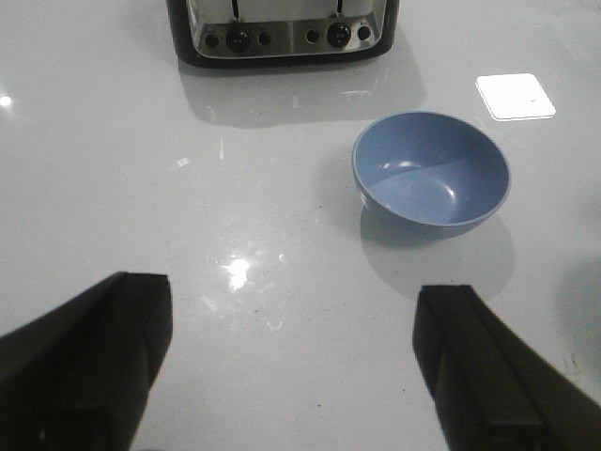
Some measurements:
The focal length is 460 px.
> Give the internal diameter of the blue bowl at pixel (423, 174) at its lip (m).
0.13
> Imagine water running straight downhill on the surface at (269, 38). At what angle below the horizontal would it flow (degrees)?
68
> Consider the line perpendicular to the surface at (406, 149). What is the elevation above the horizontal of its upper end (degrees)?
25
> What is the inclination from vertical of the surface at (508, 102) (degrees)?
89
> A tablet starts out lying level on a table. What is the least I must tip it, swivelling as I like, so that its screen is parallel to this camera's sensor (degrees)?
36
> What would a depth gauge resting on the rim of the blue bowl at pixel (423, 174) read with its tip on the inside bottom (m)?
0.05
